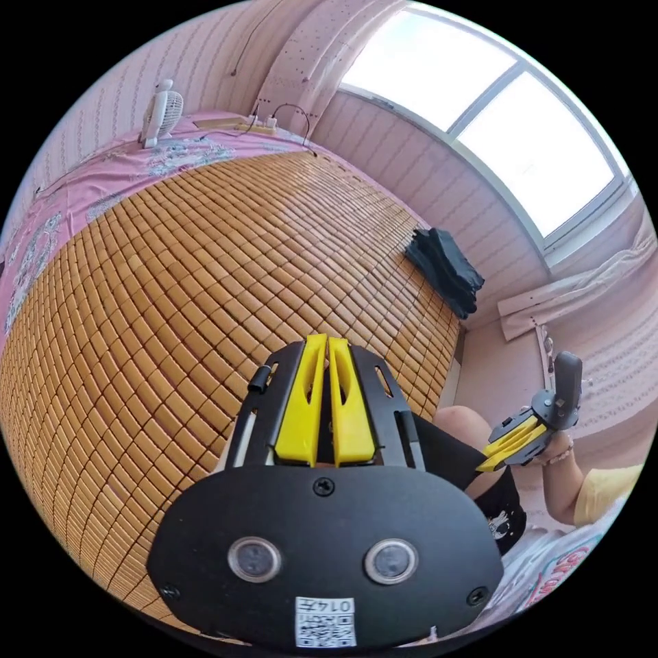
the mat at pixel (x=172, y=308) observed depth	10.1 inches.
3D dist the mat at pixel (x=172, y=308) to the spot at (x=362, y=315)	14.3 inches.
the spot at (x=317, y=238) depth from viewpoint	17.6 inches.
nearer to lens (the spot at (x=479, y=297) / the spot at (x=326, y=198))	The spot at (x=326, y=198).
